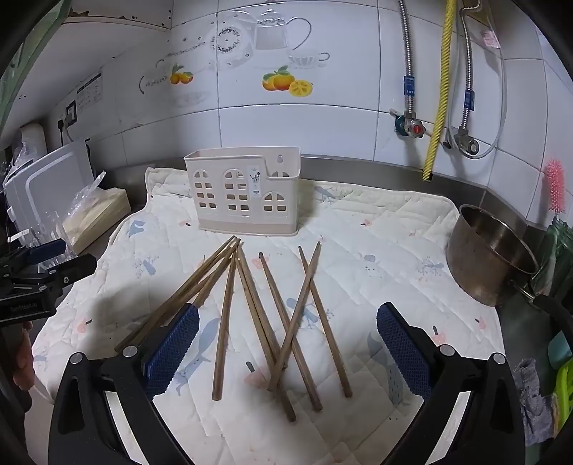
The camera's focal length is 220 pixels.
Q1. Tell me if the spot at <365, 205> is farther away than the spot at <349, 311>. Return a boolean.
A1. True

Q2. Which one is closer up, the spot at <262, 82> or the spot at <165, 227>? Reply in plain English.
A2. When the spot at <262, 82> and the spot at <165, 227> are compared by distance to the camera, the closer is the spot at <262, 82>.

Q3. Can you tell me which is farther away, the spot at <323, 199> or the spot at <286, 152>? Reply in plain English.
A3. Checking the spot at <323, 199> against the spot at <286, 152>, the farther from the camera turns out to be the spot at <323, 199>.

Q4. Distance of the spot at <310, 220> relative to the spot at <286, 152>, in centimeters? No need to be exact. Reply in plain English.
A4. The distance from the spot at <286, 152> to the spot at <310, 220> is 14 centimeters.

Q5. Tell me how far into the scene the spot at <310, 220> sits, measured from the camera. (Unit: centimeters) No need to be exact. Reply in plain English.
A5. As far as I can tell, the spot at <310, 220> is 42 centimeters from the camera.

